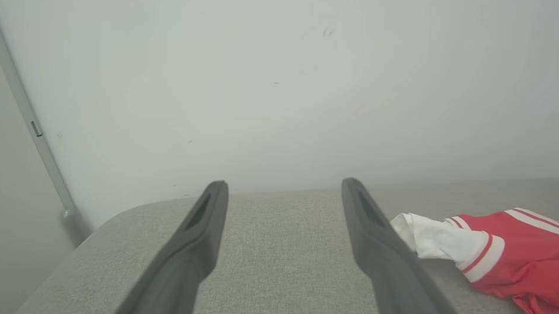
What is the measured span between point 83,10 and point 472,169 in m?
0.883

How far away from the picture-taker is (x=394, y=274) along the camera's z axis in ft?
0.213

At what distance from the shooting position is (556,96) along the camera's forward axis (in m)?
0.575

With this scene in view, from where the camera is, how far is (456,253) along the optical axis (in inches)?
10.07

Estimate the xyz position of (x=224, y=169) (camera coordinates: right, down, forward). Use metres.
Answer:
(-0.127, 0.030, 0.680)

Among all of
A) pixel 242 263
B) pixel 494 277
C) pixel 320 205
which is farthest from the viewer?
pixel 320 205

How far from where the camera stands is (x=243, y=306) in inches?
10.83

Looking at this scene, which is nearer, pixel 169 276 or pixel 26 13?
pixel 169 276

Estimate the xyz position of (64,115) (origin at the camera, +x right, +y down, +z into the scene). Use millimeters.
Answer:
(-472, -91, 653)

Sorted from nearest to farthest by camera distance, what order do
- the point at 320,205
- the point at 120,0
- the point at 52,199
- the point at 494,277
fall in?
the point at 494,277
the point at 320,205
the point at 120,0
the point at 52,199

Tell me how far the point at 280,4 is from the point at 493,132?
53.0 cm

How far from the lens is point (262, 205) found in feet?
1.489

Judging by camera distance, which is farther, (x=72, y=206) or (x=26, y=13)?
(x=72, y=206)

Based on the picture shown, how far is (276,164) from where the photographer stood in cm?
66.6

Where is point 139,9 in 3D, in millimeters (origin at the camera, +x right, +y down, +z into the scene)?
(-263, -279, 562)

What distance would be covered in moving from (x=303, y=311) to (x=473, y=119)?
1.880 ft

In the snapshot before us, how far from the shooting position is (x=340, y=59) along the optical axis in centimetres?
57.5

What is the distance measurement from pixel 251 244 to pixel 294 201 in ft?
0.386

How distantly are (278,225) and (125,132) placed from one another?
456 mm

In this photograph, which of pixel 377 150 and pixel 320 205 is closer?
pixel 320 205

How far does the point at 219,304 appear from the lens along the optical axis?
0.280 metres

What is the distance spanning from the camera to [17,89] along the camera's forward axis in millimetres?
616

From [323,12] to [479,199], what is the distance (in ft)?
1.390
